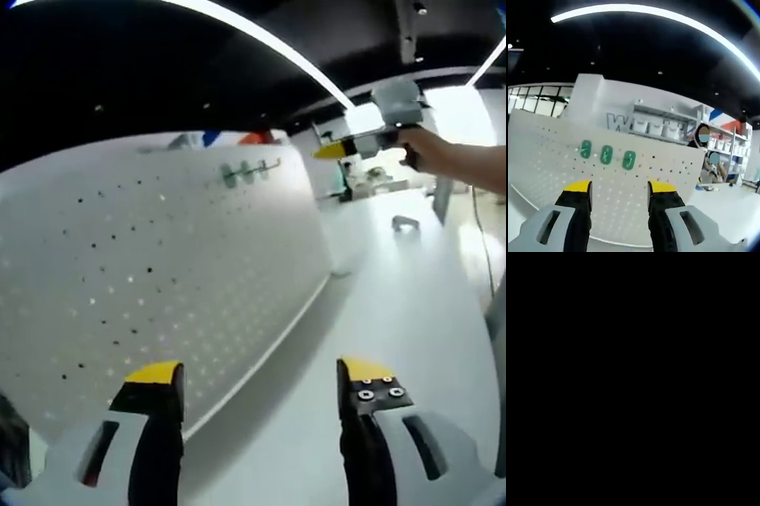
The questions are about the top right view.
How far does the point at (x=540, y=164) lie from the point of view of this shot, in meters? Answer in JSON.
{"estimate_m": 0.2}

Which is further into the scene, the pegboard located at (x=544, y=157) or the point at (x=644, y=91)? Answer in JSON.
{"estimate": "point at (x=644, y=91)"}

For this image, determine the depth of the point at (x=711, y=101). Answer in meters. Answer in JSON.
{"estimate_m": 2.7}

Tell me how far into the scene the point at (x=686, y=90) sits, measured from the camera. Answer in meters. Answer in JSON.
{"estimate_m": 2.7}

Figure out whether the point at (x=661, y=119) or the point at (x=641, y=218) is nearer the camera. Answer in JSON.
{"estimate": "point at (x=641, y=218)"}

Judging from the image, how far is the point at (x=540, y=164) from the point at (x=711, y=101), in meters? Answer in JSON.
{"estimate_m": 3.7}

